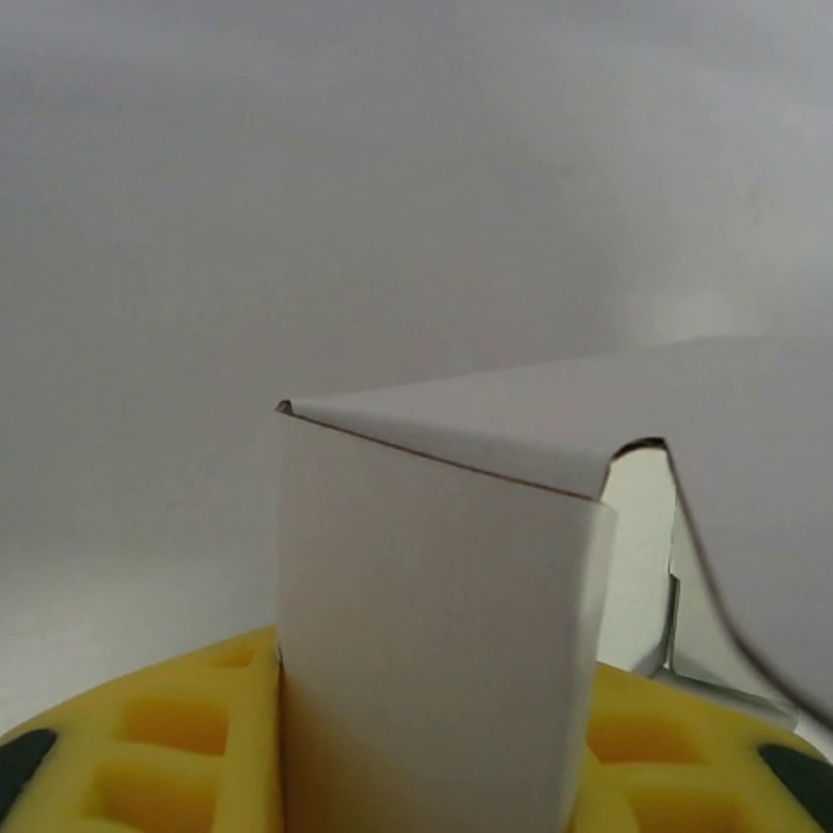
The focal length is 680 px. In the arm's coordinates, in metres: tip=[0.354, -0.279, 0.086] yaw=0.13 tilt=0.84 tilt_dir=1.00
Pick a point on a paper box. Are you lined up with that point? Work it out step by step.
Paper box: pixel (441, 629)
Going straight down, the gripper lands at: (244, 611)
Offset right in the image ≈ -0.020 m (as if seen from straight overhead; perspective puts the point's pixel right of the landing spot)
Offset up in the image ≈ 0.011 m (as if seen from straight overhead; perspective puts the point's pixel below the landing spot)
Image right, in the arm's axes = (cos(yaw), sin(yaw)) = (cos(0.13), sin(0.13)) = (0.992, 0.130)
Image up, in the arm's axes = (-sin(yaw), cos(yaw)) = (-0.130, 0.992)
Move = offset right × image right + offset up × image up = -0.020 × (0.992, 0.130) + 0.011 × (-0.130, 0.992) = (-0.021, 0.008) m
New position = tip + move = (0.354, -0.279) + (-0.021, 0.008) = (0.333, -0.271) m
Length of the move = √((-0.021)² + 0.008²) = 0.022 m
Lined up (within 0.02 m)? 0.022 ≥ 0.02, so no
